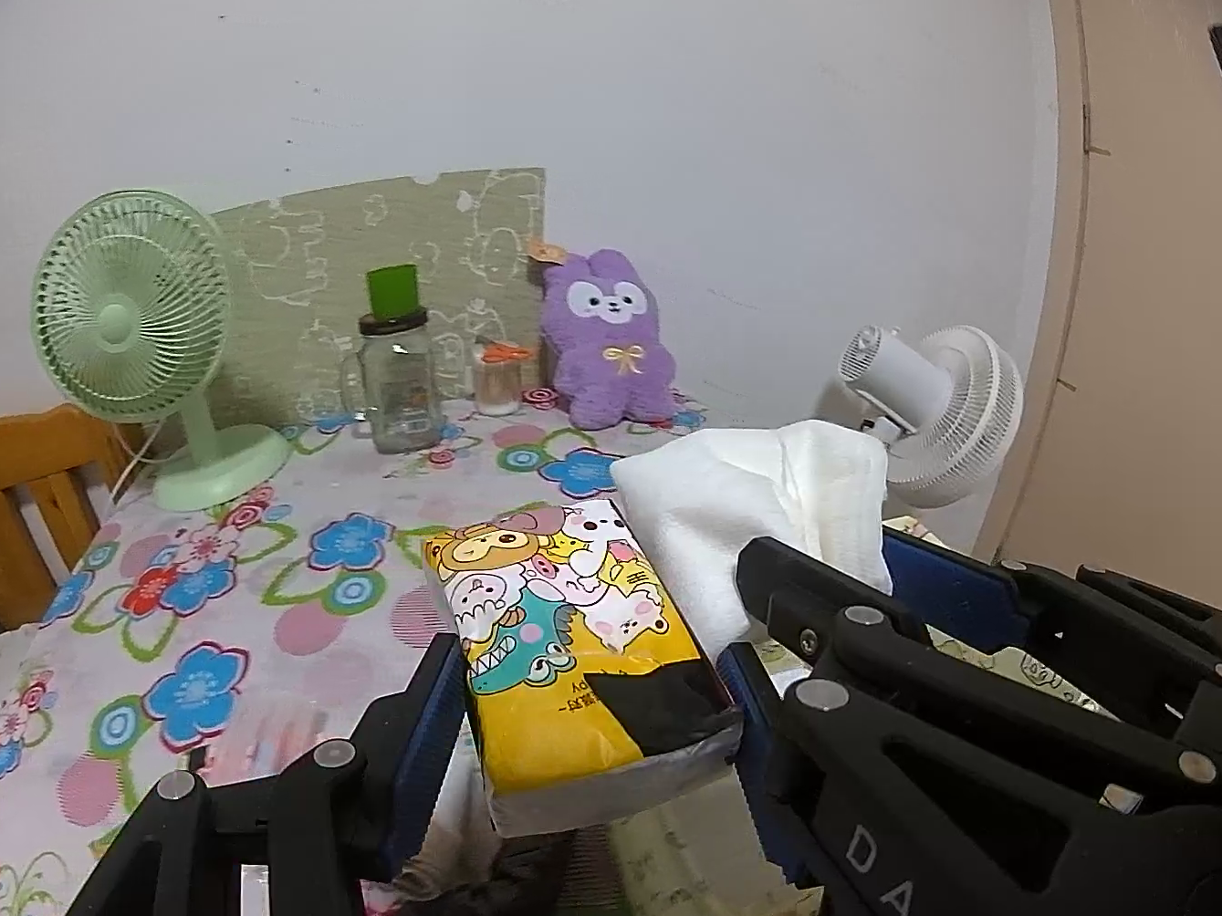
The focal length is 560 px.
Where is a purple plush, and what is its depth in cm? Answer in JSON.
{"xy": [600, 319], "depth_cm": 58.2}
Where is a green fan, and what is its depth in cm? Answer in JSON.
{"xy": [129, 299], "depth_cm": 31.7}
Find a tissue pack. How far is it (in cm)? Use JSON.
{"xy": [600, 711], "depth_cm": 9.0}
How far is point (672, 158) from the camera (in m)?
0.60
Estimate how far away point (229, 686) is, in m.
0.29
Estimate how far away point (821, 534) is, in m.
0.13
